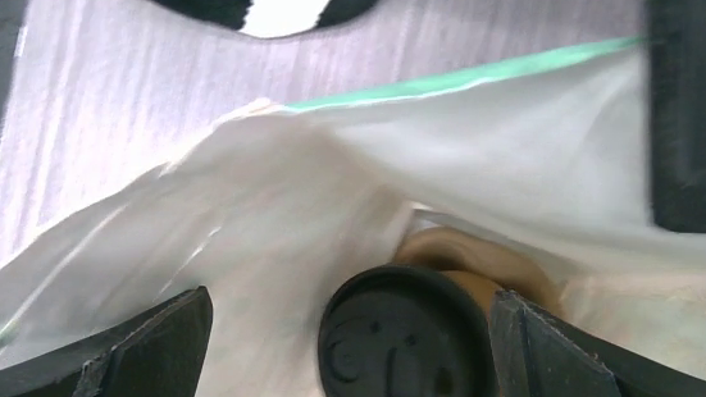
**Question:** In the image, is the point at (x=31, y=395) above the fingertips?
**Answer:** no

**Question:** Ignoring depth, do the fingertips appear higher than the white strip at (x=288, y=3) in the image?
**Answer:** no

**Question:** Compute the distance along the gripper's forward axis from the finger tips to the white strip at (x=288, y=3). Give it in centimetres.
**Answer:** 21.4

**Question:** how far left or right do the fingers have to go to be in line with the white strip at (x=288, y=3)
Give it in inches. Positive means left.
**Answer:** +1.5

